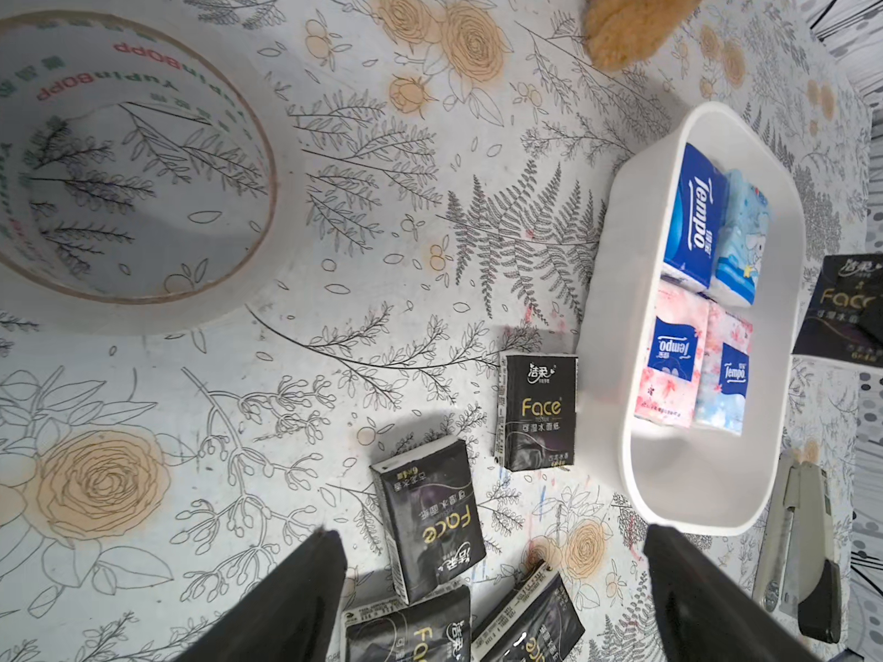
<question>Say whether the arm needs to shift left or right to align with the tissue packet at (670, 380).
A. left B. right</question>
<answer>B</answer>
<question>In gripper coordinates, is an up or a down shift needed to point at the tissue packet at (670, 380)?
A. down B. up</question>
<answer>A</answer>
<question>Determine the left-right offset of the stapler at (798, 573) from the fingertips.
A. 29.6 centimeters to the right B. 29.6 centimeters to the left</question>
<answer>A</answer>
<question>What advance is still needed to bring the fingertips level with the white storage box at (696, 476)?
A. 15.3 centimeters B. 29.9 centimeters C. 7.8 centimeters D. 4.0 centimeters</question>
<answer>A</answer>
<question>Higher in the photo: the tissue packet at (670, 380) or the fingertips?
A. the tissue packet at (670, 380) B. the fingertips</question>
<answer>A</answer>
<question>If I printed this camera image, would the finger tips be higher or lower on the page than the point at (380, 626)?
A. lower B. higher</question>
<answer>B</answer>
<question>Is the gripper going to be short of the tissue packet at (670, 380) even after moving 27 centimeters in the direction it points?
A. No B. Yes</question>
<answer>A</answer>
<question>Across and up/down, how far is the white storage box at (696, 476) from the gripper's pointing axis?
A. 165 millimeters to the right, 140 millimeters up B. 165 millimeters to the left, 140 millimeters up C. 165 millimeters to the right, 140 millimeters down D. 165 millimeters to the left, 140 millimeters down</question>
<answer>C</answer>
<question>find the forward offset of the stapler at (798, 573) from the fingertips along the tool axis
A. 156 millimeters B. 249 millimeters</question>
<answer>A</answer>
